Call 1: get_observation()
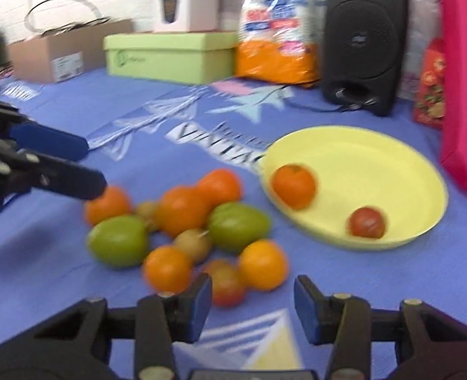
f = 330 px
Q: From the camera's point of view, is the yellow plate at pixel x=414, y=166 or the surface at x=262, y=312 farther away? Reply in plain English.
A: The yellow plate at pixel x=414, y=166, I'd say.
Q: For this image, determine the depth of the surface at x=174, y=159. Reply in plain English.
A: 13.9in.
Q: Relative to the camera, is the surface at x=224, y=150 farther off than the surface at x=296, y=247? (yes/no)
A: Yes.
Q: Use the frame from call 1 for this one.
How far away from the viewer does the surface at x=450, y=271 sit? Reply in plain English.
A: Maybe 8.3in.
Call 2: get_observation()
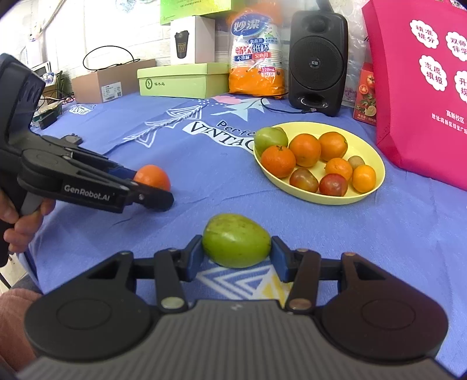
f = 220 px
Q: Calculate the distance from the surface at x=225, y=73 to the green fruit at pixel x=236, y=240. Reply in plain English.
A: Somewhere around 20.6in.
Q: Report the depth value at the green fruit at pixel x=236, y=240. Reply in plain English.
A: 4.8in.
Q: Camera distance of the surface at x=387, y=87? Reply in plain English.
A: The camera is 9.6in from the surface at x=387, y=87.
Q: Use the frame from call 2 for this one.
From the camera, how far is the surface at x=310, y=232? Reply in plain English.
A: It's 7.2in away.
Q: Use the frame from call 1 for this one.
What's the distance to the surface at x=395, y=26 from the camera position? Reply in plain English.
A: Estimated at 14.3in.
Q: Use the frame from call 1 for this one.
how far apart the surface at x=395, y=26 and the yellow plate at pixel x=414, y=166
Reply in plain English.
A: About 8.0in apart.
